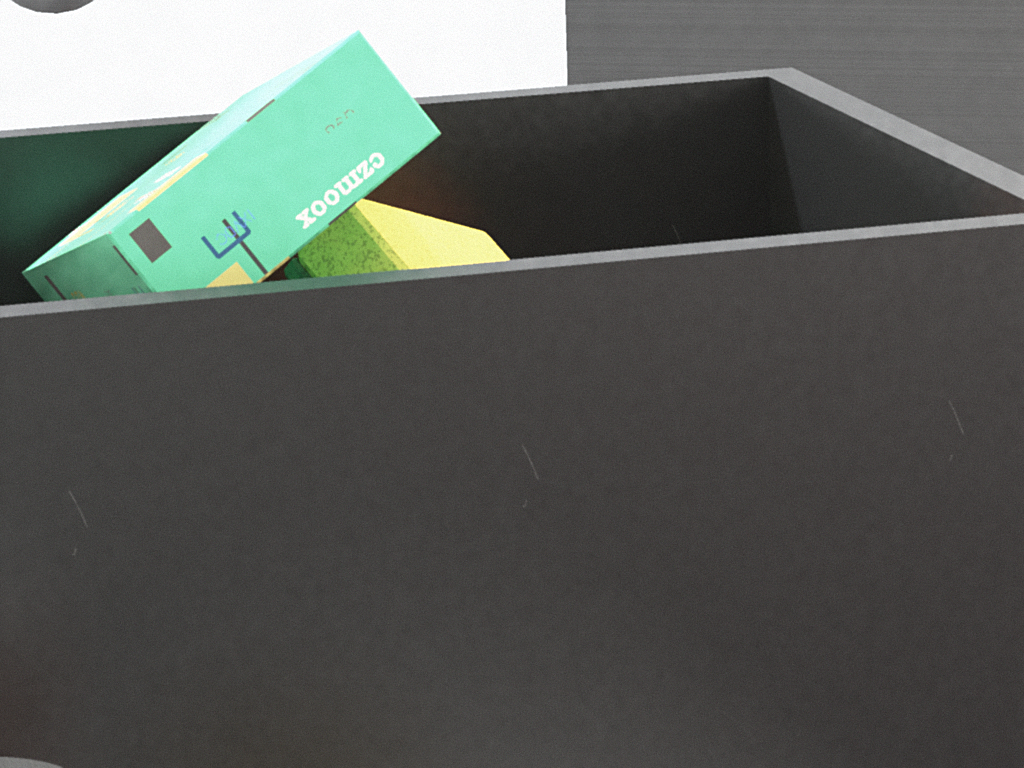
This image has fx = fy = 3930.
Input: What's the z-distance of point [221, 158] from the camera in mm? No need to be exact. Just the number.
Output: 1071
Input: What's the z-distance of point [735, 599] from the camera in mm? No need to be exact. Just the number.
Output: 1069
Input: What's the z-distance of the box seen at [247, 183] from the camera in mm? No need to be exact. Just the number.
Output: 1072
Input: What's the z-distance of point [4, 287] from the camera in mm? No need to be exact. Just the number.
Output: 1248
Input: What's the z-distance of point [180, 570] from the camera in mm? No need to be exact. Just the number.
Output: 1024
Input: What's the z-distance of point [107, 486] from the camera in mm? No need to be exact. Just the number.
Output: 1014
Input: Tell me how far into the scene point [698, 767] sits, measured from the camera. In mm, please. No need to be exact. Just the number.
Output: 1077
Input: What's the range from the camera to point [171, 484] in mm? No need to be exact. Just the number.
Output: 1018
